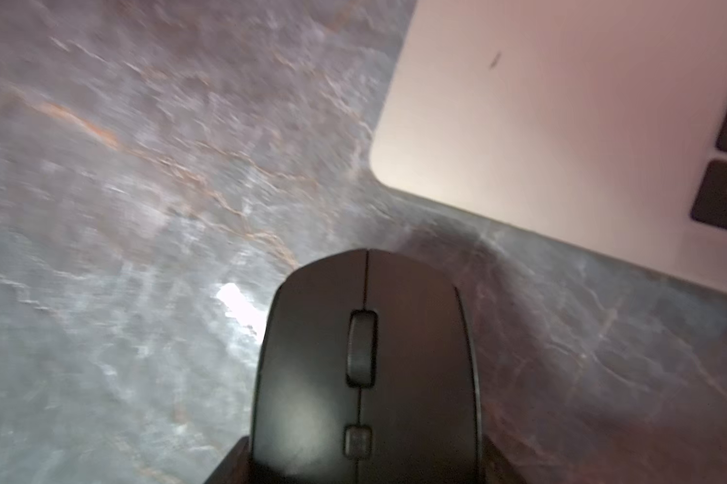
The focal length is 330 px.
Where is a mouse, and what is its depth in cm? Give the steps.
Location: (366, 433)
Edge pixels: (252, 407), (479, 407)
Span in pixels = 479 - 252 = 227 px
Physical span ≈ 5.5 cm
Distance from the camera = focal length · physical span / span in pixels = 330 · 5.5 / 227 = 8.0 cm
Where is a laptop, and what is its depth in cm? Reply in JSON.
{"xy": [615, 116], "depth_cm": 9.5}
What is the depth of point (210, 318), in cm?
13.6
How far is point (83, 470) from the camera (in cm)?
15.1
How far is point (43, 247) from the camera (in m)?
0.16
